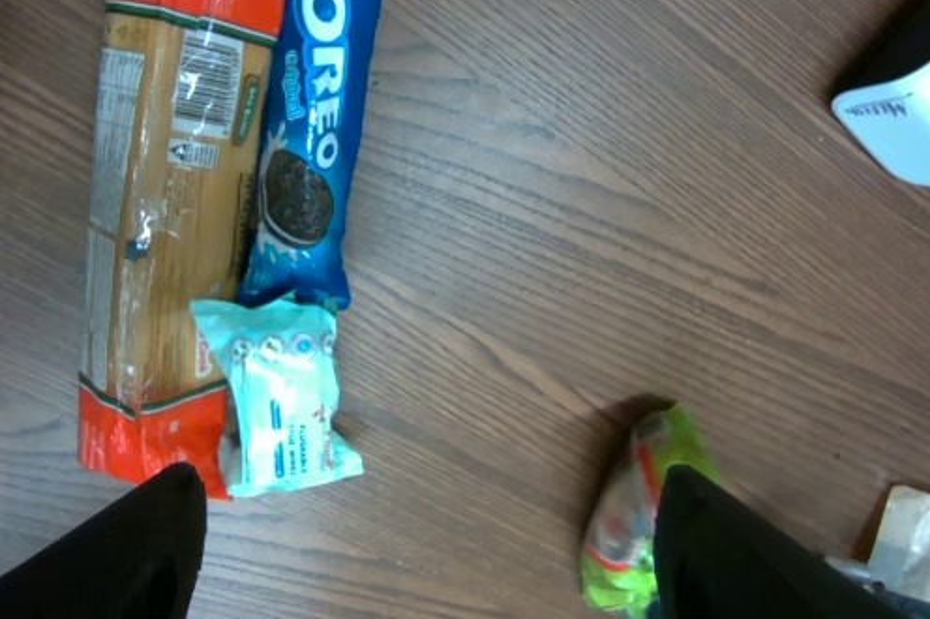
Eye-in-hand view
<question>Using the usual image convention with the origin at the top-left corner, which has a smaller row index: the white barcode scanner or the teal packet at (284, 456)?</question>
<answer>the white barcode scanner</answer>
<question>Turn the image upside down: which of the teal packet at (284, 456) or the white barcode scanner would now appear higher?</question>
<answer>the teal packet</answer>
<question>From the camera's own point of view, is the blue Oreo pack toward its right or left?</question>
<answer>left</answer>
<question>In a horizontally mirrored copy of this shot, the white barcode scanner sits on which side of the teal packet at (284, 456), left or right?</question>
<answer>left</answer>
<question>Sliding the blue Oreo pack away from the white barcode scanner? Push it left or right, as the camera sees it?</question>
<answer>left</answer>
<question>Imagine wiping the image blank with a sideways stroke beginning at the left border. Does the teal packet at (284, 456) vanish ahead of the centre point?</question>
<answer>yes</answer>
